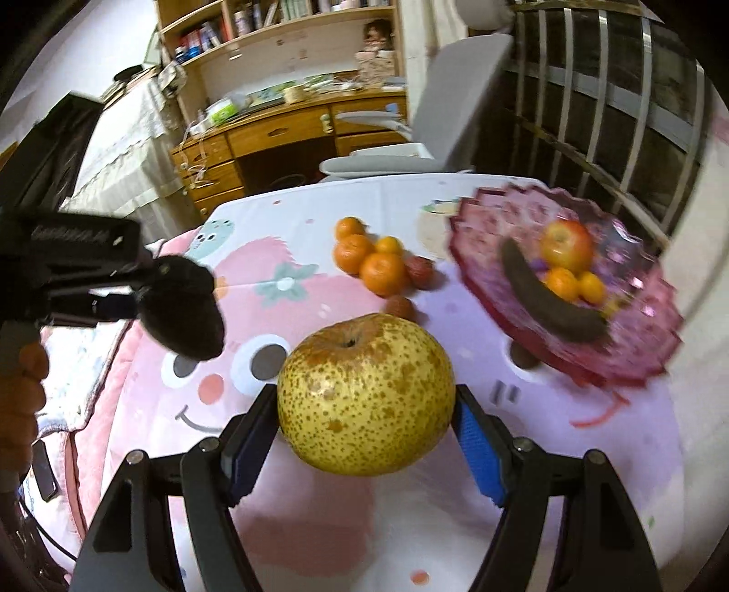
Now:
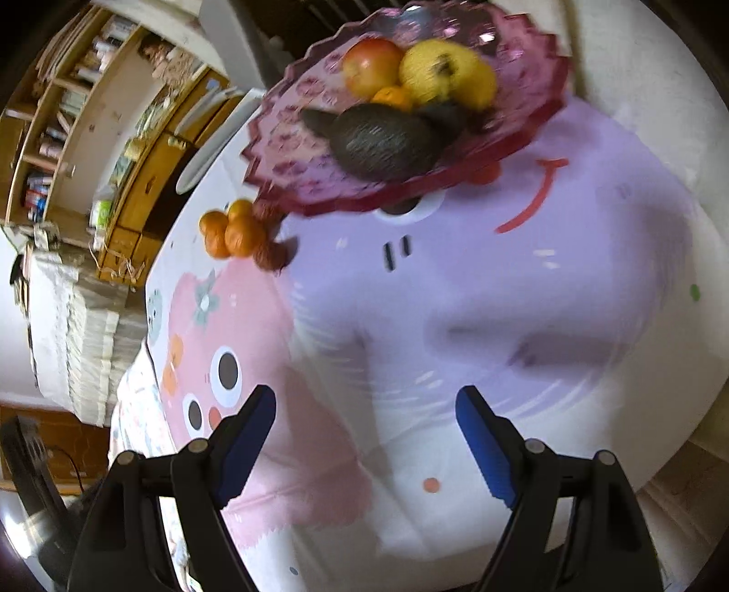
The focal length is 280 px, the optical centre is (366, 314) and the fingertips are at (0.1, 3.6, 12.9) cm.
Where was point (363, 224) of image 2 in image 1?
[490, 351]
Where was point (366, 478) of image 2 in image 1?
[361, 548]
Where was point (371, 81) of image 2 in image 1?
[563, 256]
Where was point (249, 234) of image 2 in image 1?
[392, 277]
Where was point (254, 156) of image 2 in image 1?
[456, 230]
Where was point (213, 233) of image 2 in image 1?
[353, 242]
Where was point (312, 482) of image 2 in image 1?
[300, 524]
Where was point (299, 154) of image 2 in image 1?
[482, 261]
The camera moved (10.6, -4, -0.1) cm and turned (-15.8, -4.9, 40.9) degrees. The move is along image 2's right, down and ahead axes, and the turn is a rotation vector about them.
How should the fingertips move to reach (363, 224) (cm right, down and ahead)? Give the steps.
Same point in image 1: (490, 351)
Lens distortion: too large to triangulate
Depth: about 21.4 cm
Right of the camera: about -0.2 cm
Down from the camera: about -7.1 cm
Offset = (right, down, depth) - fingertips = (-0.2, -7.1, 21.4) - (0.1, 3.6, 12.9) = (-0.3, -10.7, 8.5) cm
Between the fingers? no
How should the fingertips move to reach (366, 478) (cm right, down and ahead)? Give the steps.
Same point in image 1: (361, 548)
Lens distortion: too large to triangulate
Depth: about 18.3 cm
Right of the camera: about 0.0 cm
Down from the camera: about 12.3 cm
Offset = (right, down, depth) - fingertips = (0.0, 12.3, 18.3) - (0.1, 3.6, 12.9) = (-0.1, 8.7, 5.4) cm
Between the fingers? no
